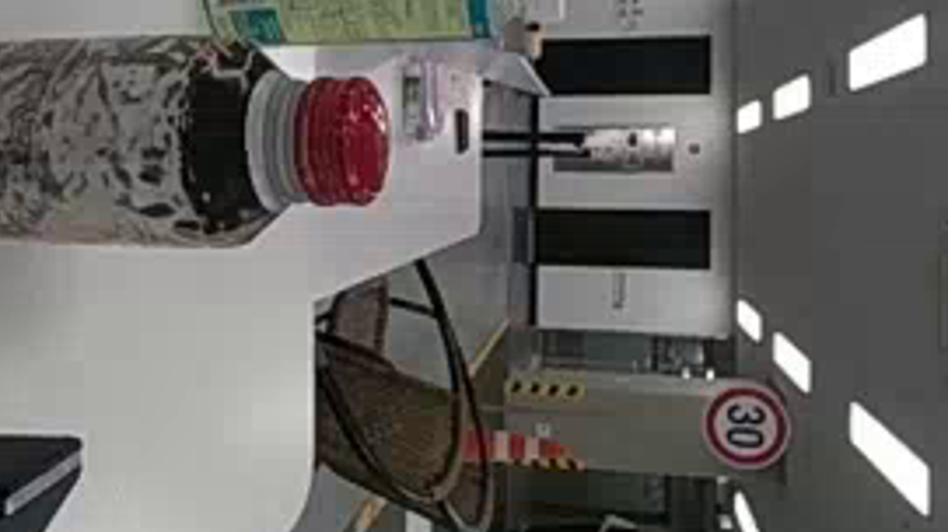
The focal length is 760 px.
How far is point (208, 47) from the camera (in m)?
0.215
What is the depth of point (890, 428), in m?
4.099
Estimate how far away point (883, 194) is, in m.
4.302
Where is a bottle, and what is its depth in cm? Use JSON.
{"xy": [103, 145], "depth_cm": 20.6}
